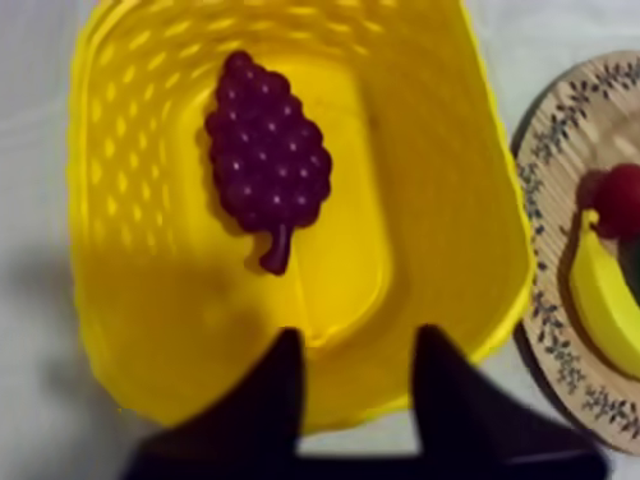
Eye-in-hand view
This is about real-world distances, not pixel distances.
measured distance pixel (124, 165) to pixel (13, 262) ... 13.4 cm
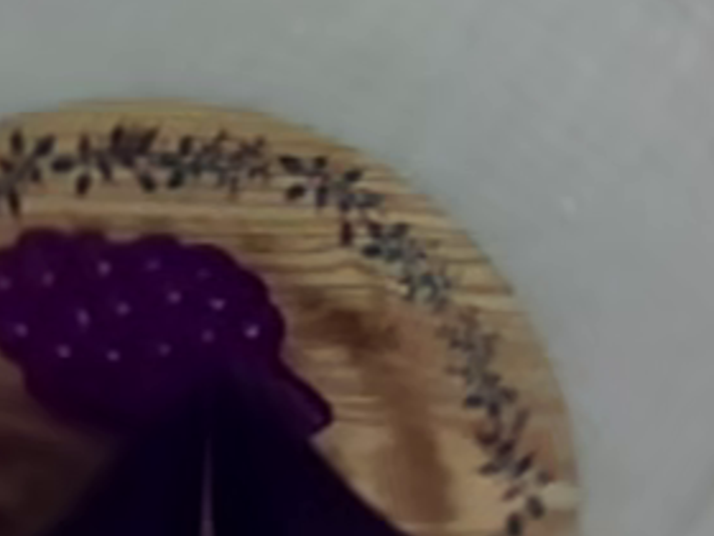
measured distance pixel (643, 287) to pixel (116, 195) ... 20.6 cm
